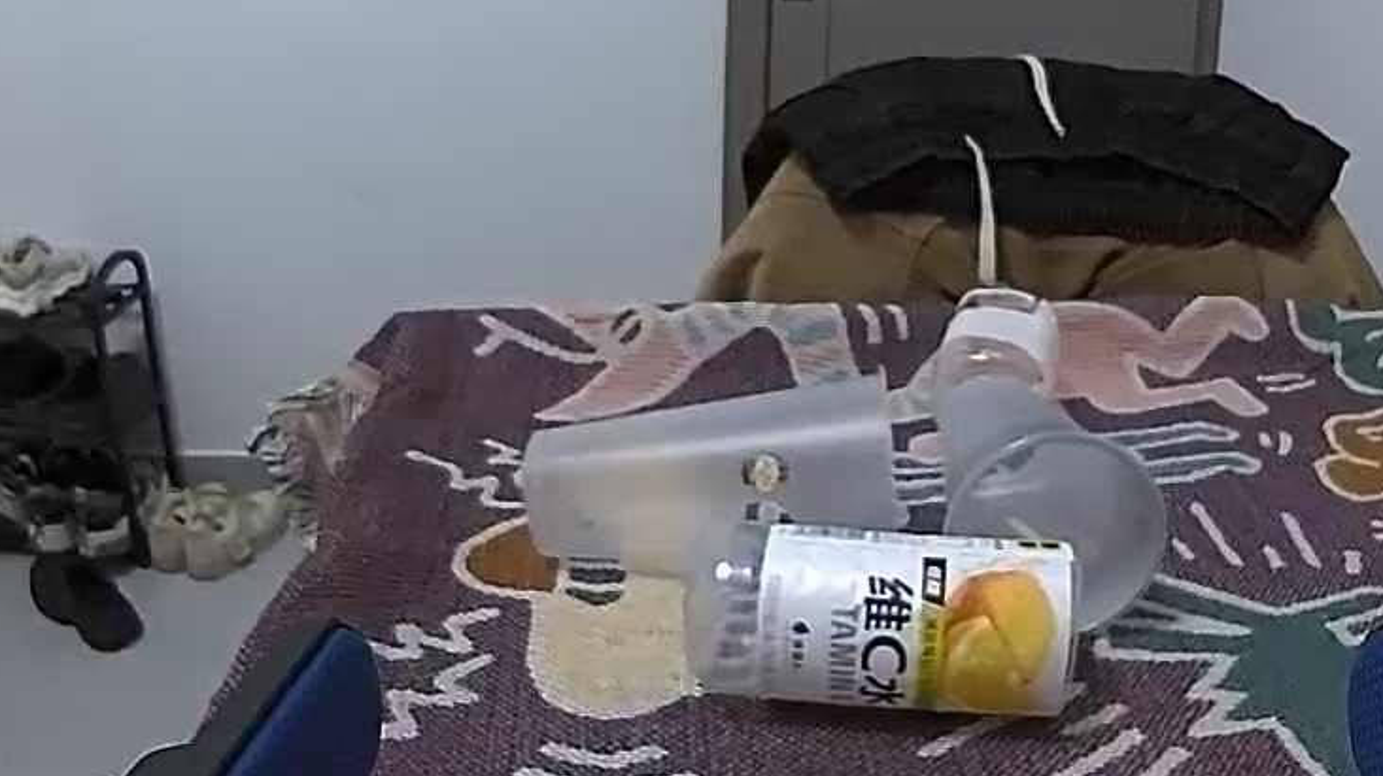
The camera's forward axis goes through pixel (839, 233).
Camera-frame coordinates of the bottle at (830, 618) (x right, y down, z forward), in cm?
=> -0.8, 10.9, 36.7
